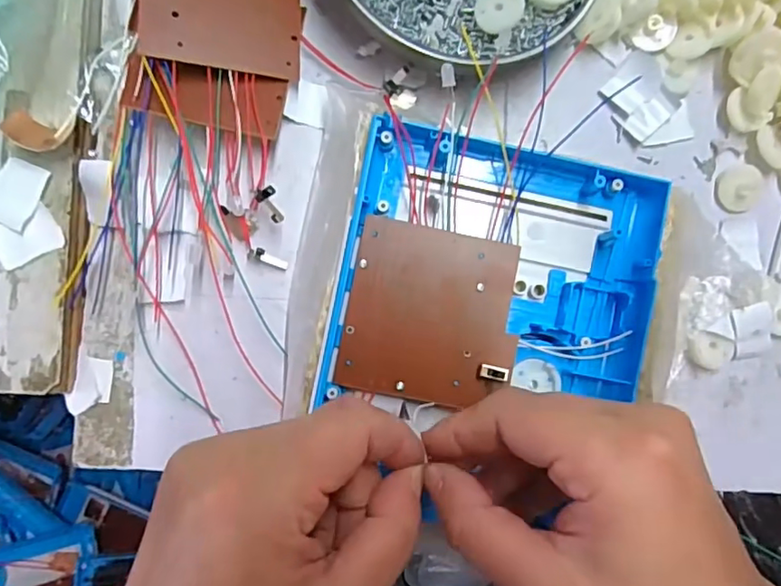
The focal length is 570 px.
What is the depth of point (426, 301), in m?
0.24
